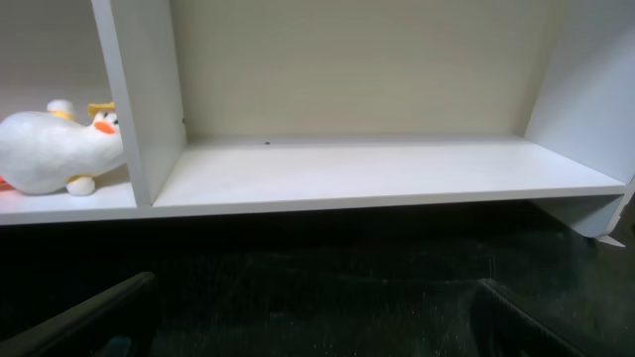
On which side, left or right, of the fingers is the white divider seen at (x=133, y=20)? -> left
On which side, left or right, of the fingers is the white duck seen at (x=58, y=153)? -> left
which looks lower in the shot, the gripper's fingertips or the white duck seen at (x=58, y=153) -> the gripper's fingertips
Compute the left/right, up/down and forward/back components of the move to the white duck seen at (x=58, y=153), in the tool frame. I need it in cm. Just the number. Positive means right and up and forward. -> (-23.0, -3.8, 18.4)
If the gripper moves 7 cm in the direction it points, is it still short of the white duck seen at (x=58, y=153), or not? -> yes
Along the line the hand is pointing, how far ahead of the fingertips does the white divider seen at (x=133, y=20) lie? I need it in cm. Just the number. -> 22.7
